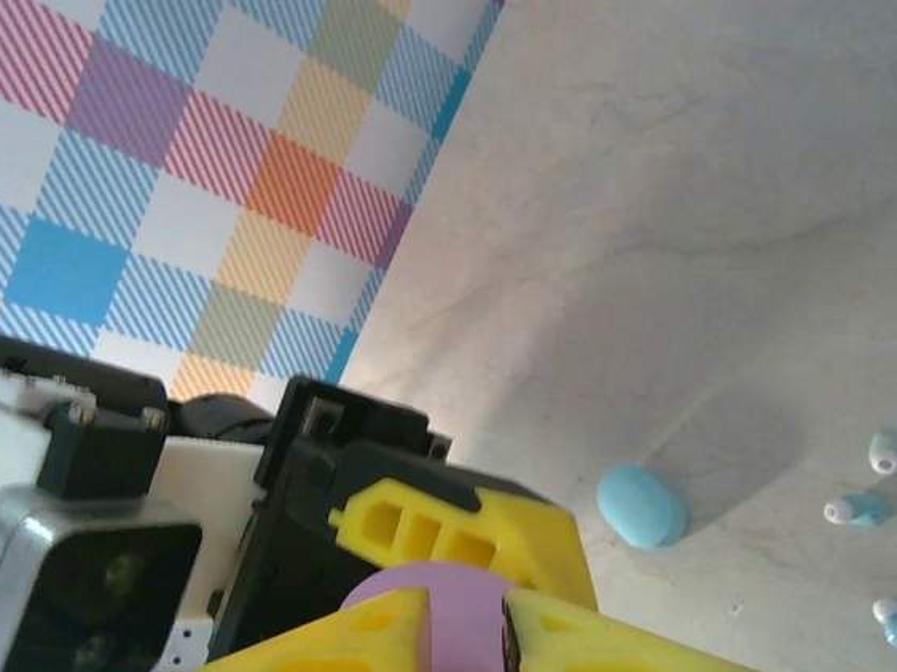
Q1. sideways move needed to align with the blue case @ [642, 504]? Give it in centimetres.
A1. 11.2cm right

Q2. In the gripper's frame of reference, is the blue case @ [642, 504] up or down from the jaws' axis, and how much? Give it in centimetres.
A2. 16.3cm down

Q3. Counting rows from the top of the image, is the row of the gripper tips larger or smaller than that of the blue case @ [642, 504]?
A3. larger

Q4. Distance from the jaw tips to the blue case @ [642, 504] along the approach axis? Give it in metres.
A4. 0.245m

